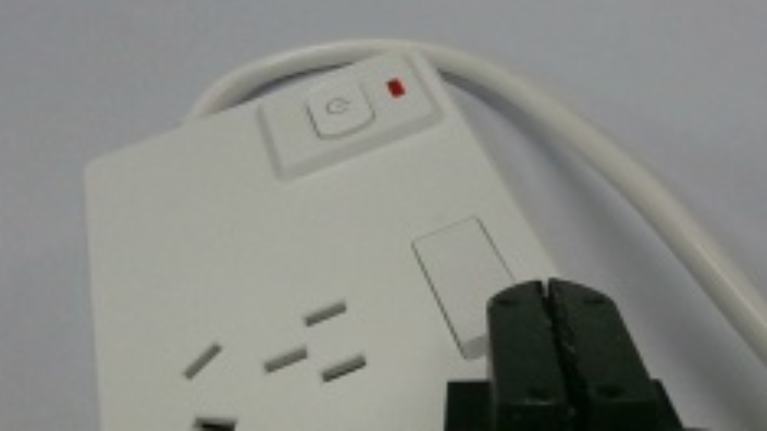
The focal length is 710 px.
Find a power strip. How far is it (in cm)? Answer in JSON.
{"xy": [269, 396], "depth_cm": 11.9}
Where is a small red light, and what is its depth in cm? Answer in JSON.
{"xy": [399, 89], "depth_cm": 16.0}
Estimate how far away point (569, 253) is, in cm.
16.1
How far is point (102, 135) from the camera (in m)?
0.210
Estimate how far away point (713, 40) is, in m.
0.198
